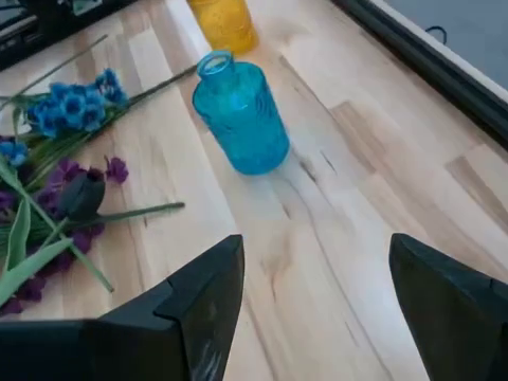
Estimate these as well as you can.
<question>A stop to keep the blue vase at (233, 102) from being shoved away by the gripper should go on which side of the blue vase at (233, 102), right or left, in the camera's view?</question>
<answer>left</answer>
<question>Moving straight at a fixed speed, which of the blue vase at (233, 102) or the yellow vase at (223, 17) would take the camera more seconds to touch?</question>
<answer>the yellow vase</answer>
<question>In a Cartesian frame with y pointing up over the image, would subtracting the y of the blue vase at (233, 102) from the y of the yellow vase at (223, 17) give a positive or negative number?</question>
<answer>positive</answer>
